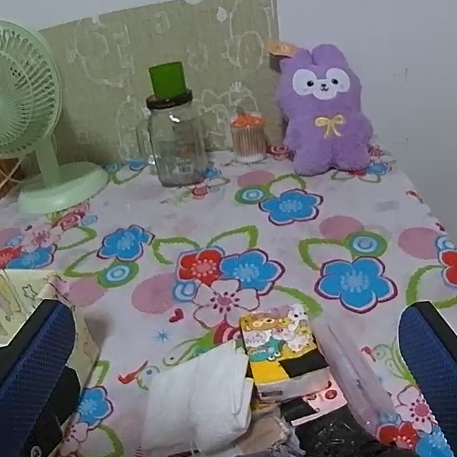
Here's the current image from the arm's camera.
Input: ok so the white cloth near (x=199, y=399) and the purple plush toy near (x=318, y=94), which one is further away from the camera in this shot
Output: The purple plush toy
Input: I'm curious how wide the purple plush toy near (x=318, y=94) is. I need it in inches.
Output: ~4.7 in
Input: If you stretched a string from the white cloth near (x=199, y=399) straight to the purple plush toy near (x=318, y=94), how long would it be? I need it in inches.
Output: ~19.2 in
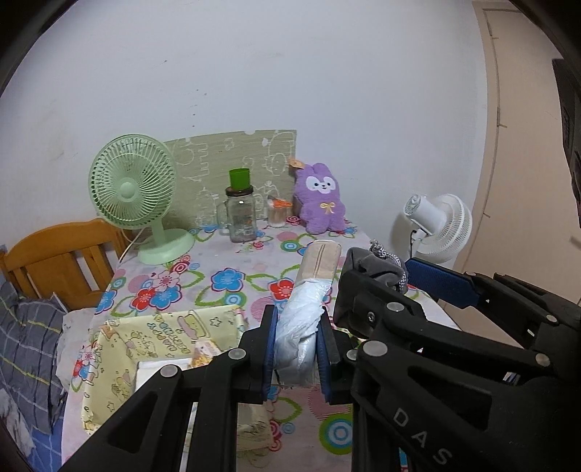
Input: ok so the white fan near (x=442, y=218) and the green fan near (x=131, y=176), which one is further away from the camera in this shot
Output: The white fan
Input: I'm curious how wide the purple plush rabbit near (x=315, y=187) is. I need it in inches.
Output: ~4.5 in
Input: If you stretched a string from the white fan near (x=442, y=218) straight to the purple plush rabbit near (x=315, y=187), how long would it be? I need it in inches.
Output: ~19.9 in
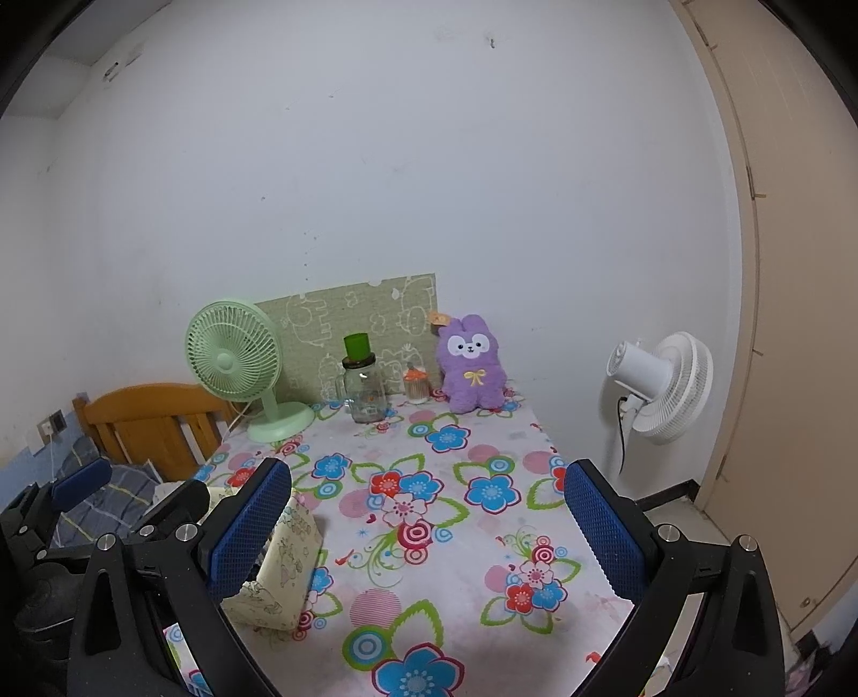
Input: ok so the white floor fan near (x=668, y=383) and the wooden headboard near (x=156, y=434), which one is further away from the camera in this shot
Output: The wooden headboard
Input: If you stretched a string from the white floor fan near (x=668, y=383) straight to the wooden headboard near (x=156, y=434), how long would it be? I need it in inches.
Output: ~59.3 in
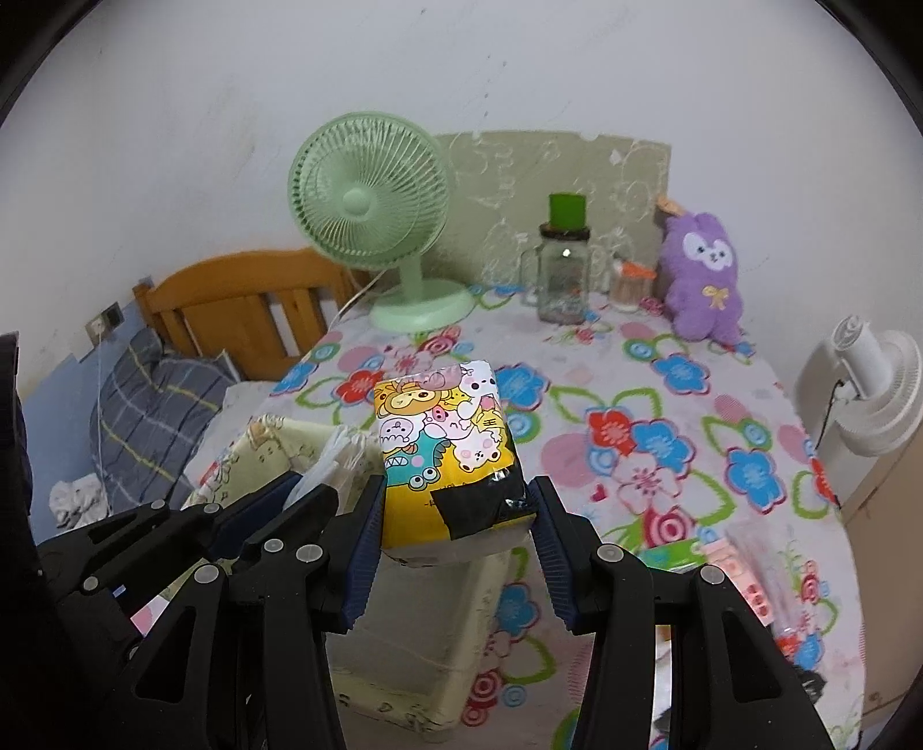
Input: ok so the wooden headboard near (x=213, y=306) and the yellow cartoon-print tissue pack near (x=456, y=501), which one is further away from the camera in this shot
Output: The wooden headboard
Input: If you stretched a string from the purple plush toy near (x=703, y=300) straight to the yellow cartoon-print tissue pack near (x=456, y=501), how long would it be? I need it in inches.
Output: ~19.6 in
